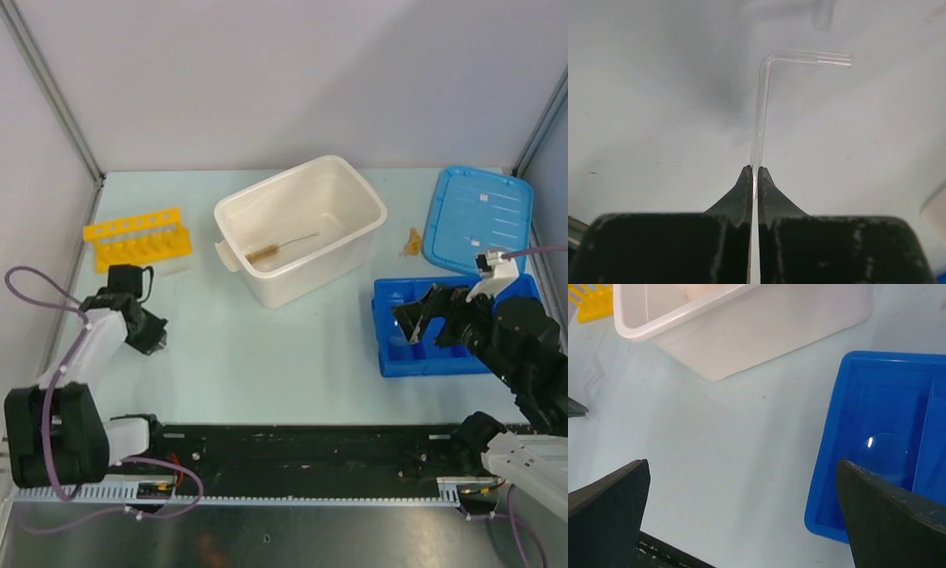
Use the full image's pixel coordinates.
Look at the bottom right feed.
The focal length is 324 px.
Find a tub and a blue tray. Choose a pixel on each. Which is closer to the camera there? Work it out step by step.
Tub: at (740, 296), depth ~ 34.9 cm
Blue tray: at (864, 419), depth ~ 40.3 cm
Depths: 34.9 < 40.3
Closer to the camera: tub
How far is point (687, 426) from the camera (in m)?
0.526
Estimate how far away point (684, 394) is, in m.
0.551
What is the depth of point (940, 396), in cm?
36.7
